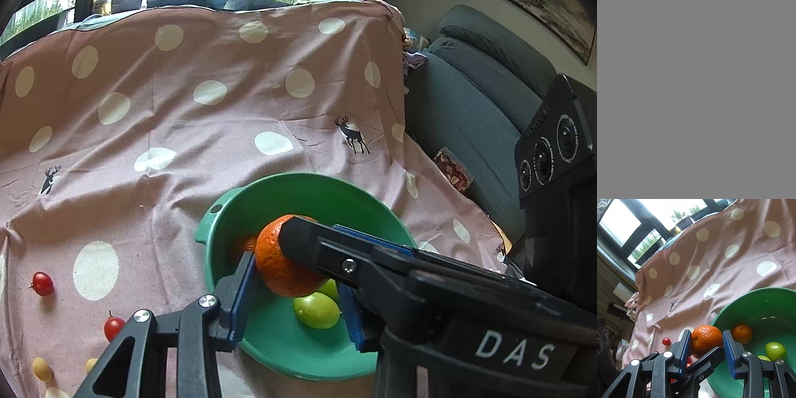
Q: What's nearer the camera in this picture, pixel (692, 255) or pixel (732, 361)?
A: Pixel (732, 361), I think.
Q: What's nearer the camera in this picture, the smaller orange mandarin located at (742, 333) or pixel (655, 304)?
A: The smaller orange mandarin located at (742, 333), I think.
Q: What's nearer the camera in this picture, pixel (727, 316) or pixel (732, 339)?
A: Pixel (732, 339), I think.
Q: What's nearer the camera in this picture, pixel (691, 327) or pixel (611, 298)?
A: Pixel (691, 327), I think.
Q: Find the distance between the smaller orange mandarin located at (742, 333) and pixel (611, 298).
A: They're about 69.2 in apart.
